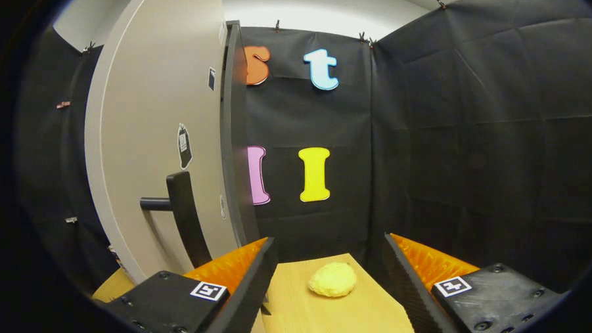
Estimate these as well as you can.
Input: More than 170 centimeters between the camera and the surface at 412,226? (yes/no)
Output: No.
Input: The surface at 414,33 closer than the surface at 317,60? (yes/no)
Output: Yes.
Input: Estimate the distance that separates the surface at 230,85 and the surface at 469,143.
Output: Approx. 63.2 centimeters.
